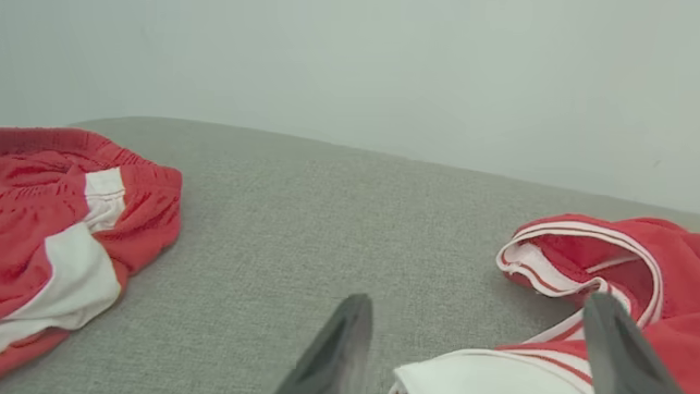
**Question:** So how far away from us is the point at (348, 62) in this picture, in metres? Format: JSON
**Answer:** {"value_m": 0.647}

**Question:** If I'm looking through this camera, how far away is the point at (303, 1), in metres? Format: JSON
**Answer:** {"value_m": 0.633}

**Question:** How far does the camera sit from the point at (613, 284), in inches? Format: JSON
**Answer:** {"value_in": 9.9}

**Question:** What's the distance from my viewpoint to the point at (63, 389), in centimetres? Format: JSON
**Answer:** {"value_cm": 23.3}

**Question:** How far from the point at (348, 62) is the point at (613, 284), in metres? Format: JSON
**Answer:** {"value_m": 0.461}

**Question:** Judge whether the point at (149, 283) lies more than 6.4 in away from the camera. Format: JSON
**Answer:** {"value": true}

